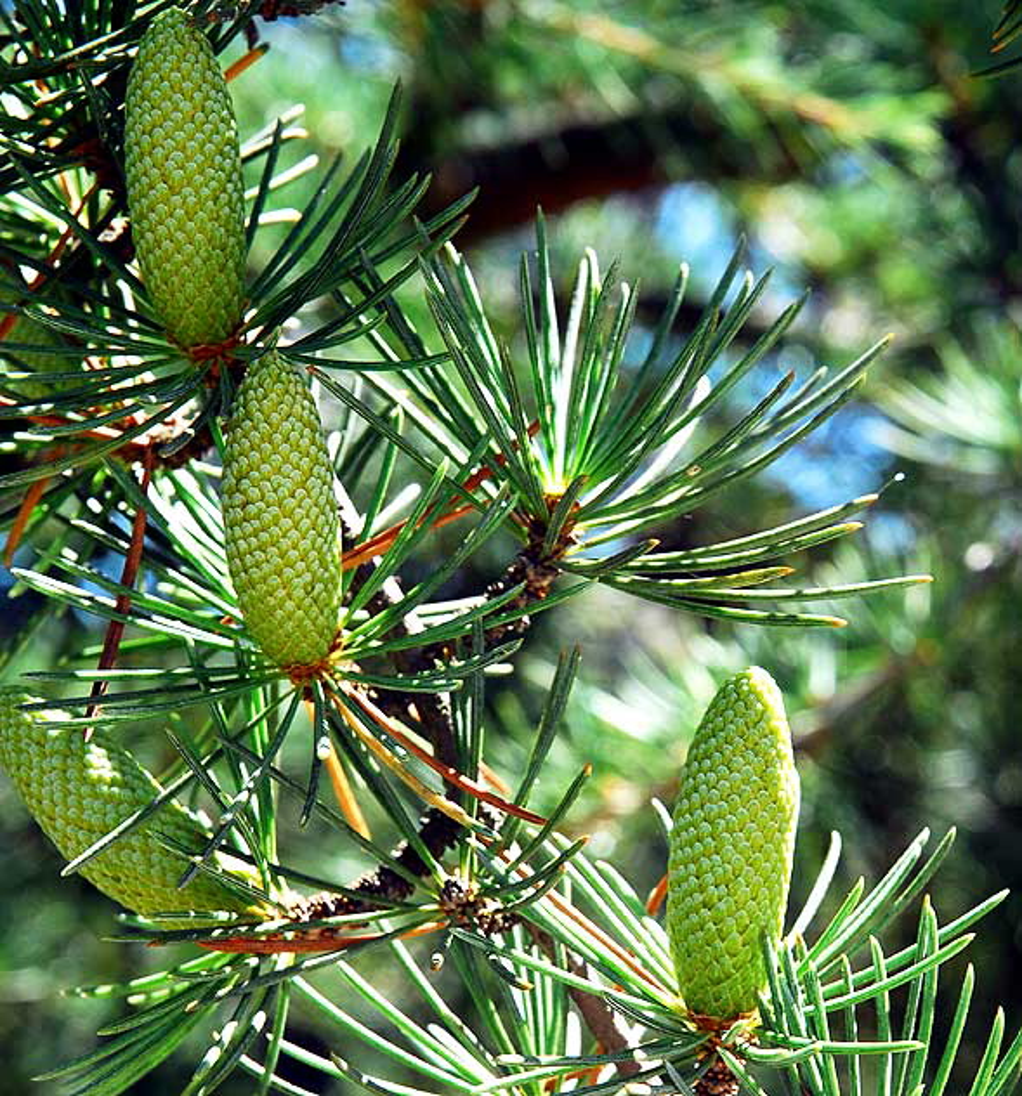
The real-world width of the elongated cone @ 733,847 is close to 1.4 cm.
The elongated cone @ 733,847 sits 25.1 cm from the camera.
Judging from the image, the elongated cone @ 733,847 is about 4.1 cm long.
